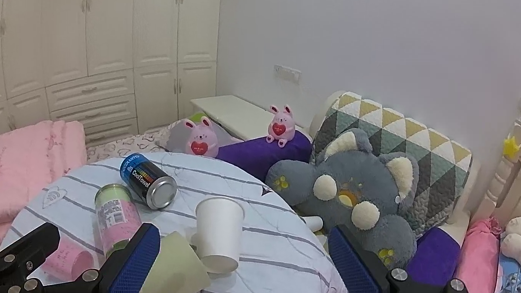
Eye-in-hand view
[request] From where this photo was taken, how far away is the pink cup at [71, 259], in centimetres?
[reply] The depth is 21.5 cm.
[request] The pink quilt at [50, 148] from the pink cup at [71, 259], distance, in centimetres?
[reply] Roughly 105.1 cm in a straight line.
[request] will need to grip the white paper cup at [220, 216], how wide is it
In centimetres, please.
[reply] 5.7 cm, roughly.
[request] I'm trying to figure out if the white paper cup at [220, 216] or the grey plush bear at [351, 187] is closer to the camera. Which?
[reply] The white paper cup is nearer the lens.
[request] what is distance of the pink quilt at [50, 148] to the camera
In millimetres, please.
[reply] Estimated at 905 mm.
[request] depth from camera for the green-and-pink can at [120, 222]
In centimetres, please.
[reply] Its depth is about 26.8 cm.
